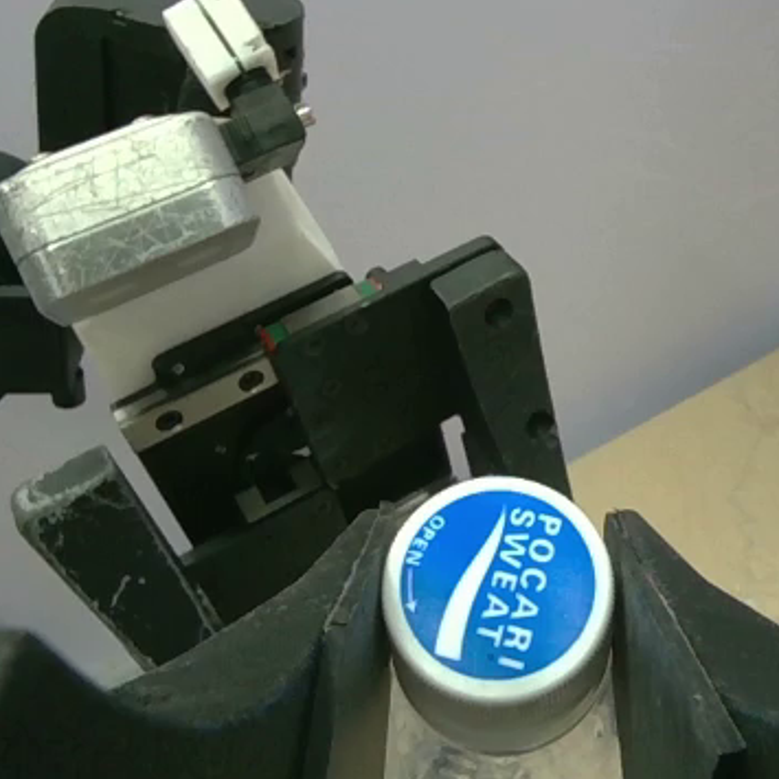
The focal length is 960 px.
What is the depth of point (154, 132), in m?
0.185
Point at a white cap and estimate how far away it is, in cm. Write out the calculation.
Location: (499, 569)
Opposite edges: (498, 477), (498, 751)
Size in pixels = 751 - 477 = 274 px
Physical size ≈ 3.2 cm
Depth = focal length × physical size / size in pixels = 960 × 3.2 / 274 = 11.2 cm
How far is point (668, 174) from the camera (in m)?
0.704
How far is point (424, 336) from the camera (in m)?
0.232
